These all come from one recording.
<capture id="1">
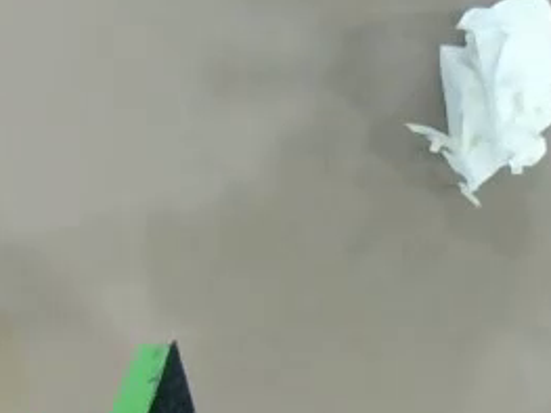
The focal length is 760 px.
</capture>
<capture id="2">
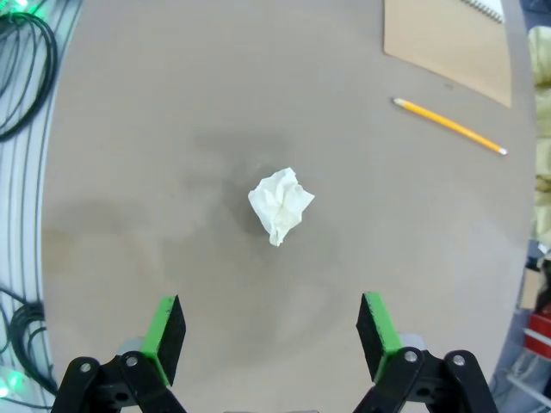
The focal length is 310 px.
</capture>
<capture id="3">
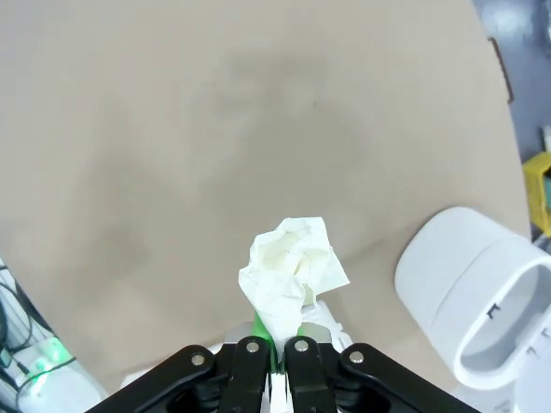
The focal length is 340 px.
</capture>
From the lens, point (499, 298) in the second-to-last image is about 0.336 meters away.
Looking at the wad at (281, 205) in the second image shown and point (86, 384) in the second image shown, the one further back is the wad at (281, 205) in the second image shown.
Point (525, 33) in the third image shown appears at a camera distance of 1.115 meters.
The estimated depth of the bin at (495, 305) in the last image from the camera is 0.201 meters.
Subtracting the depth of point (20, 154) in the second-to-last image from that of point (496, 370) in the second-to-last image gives 1.194 meters.
